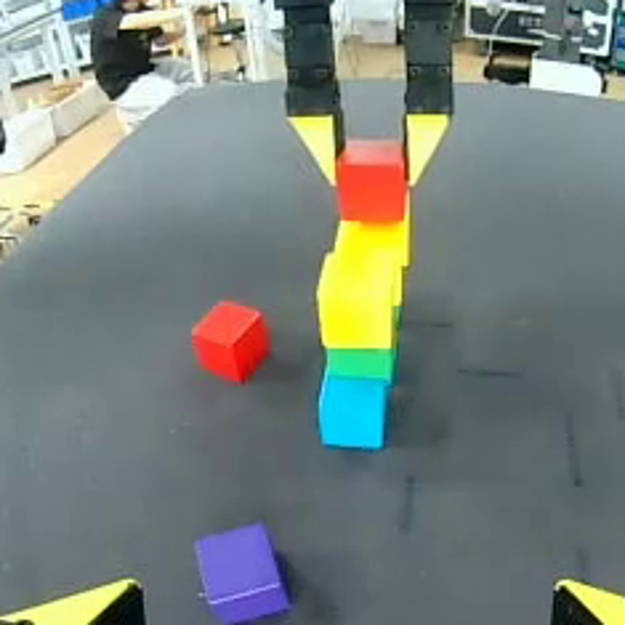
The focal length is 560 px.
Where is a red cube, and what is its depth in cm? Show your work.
Pixel: (371, 179)
Edges: (336, 183), (405, 183)
Size in the image = 405 - 336 = 69 px
Real size ≈ 3.2 cm
Depth = focal length · real size / size in the image = 560 · 3.2 / 69 = 26.0 cm
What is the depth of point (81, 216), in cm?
47.5
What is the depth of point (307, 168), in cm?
49.4
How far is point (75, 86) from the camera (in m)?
2.856
